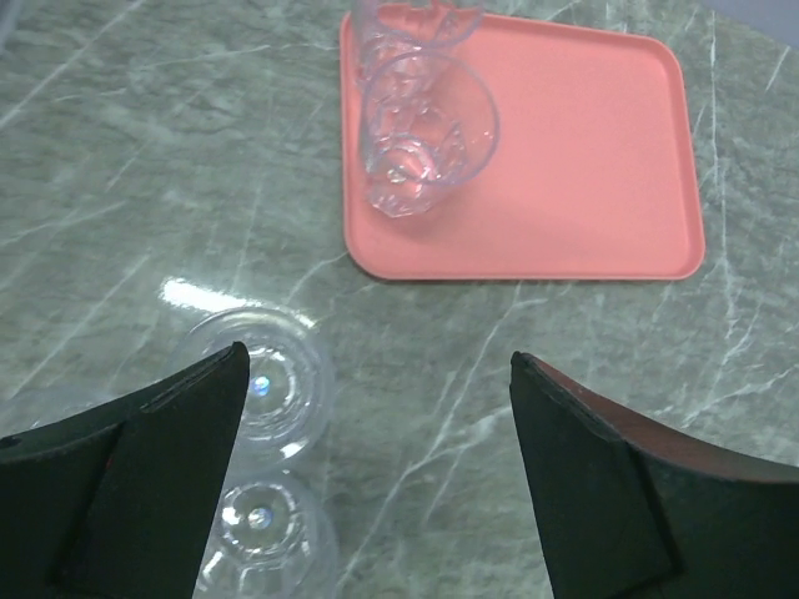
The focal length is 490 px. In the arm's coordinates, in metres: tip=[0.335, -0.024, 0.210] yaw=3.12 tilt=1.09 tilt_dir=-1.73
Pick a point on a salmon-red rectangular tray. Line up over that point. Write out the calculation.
Salmon-red rectangular tray: at (587, 194)
Where the gripper would land: (319, 379)
Offset right in the image ≈ 0.212 m
Offset up in the image ≈ 0.157 m
Image right, in the arm's axes = (cos(yaw), sin(yaw)) = (cos(3.12), sin(3.12)) = (-1.000, 0.022)
Image up, in the arm's axes = (-sin(yaw), cos(yaw)) = (-0.022, -1.000)
Move = offset right × image right + offset up × image up = 0.212 × (-1.000, 0.022) + 0.157 × (-0.022, -1.000) = (-0.215, -0.152) m
New position = tip + move = (0.335, -0.024) + (-0.215, -0.152) = (0.120, -0.176) m
Distance to move = √((-0.215)² + (-0.152)²) = 0.263 m
Lined up before the move (within 0.02 m)? 0.263 ≥ 0.02, so no
